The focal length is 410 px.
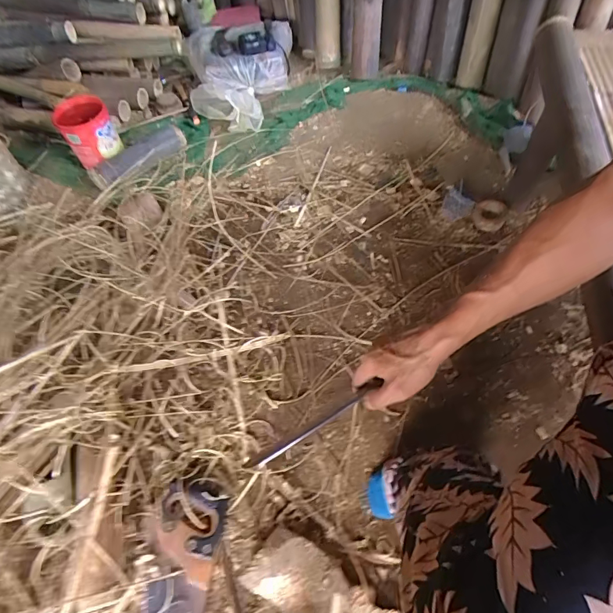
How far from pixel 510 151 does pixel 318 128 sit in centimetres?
55.5

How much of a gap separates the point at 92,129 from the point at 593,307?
3.920ft

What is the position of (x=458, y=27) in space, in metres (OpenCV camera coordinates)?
(0.457, -0.838, 1.239)

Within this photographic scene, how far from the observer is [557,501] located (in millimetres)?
303

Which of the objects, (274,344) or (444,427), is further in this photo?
(274,344)

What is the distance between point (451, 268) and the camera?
0.976 meters

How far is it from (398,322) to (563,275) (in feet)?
1.702

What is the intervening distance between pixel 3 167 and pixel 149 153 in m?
0.362

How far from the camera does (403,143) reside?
1222mm

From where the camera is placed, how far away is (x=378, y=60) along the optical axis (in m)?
1.392

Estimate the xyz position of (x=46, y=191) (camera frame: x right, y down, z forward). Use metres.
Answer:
(-0.729, -0.323, 1.156)

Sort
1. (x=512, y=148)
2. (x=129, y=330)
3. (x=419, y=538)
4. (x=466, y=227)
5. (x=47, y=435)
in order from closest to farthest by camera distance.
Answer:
(x=419, y=538) < (x=47, y=435) < (x=129, y=330) < (x=466, y=227) < (x=512, y=148)

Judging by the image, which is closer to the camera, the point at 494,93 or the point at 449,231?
the point at 449,231

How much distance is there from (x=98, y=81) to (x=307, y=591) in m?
1.511

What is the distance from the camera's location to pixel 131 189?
3.402 ft

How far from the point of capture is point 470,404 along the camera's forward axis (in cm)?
82.0

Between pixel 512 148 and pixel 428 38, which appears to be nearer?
pixel 512 148

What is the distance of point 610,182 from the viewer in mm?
363

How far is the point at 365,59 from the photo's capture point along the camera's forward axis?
1364mm

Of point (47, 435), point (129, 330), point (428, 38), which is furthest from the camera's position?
point (428, 38)

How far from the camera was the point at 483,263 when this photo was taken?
971mm

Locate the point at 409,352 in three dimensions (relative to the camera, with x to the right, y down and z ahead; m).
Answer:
(0.110, 0.049, 0.442)

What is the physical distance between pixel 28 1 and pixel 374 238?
122.3cm
